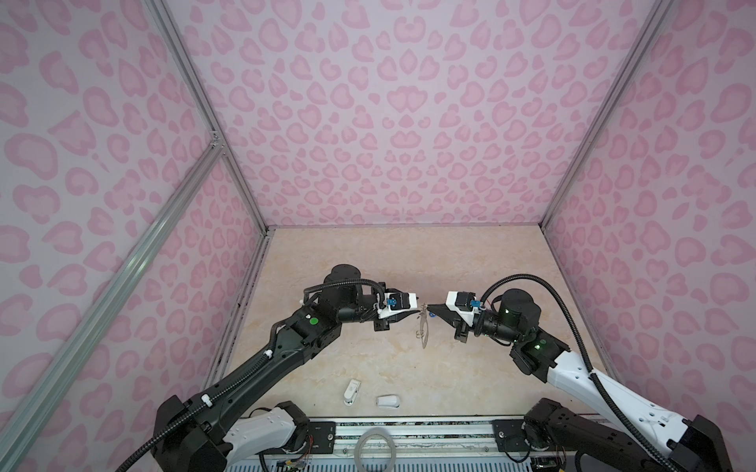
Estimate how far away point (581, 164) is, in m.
1.004
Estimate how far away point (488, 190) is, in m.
1.136
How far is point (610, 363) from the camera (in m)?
0.914
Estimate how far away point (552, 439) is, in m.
0.633
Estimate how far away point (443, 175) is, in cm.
108.1
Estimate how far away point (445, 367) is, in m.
0.867
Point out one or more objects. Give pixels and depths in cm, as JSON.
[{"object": "aluminium base rail", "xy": [503, 444], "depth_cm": 73.7}, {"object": "white clip device", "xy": [350, 394], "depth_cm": 78.3}, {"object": "white rounded plastic piece", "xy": [385, 401], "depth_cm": 78.5}]
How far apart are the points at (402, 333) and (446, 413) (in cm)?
25.1
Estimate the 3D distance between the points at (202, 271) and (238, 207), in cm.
29.7
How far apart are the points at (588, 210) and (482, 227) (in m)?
0.366
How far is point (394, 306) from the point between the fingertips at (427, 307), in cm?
16.5
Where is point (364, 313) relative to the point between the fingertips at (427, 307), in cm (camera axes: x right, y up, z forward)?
-14.2, 0.5, -9.2
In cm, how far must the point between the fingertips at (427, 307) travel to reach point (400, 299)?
17.1
